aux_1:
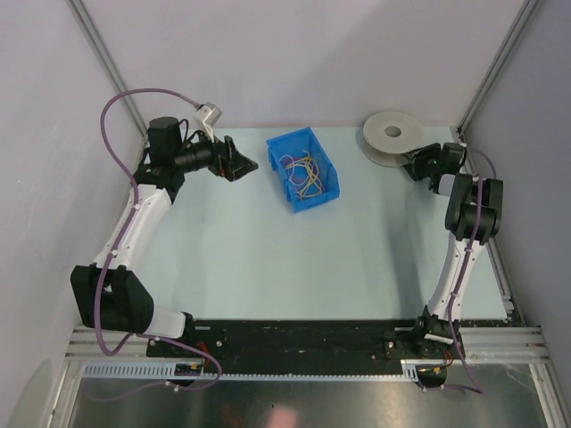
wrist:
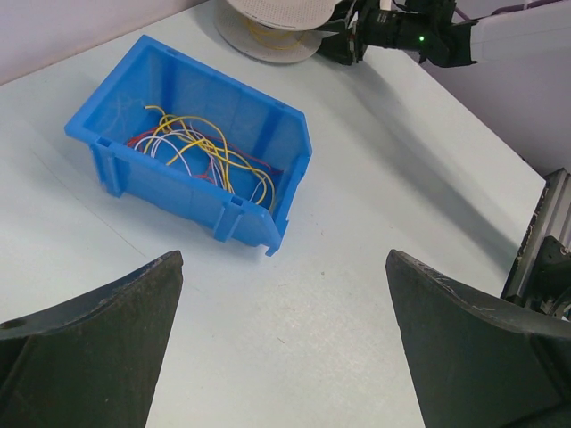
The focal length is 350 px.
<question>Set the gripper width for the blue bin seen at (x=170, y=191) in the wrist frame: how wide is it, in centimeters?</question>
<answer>24.2 centimetres</answer>
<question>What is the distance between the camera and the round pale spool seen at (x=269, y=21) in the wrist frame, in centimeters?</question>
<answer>52.6 centimetres</answer>
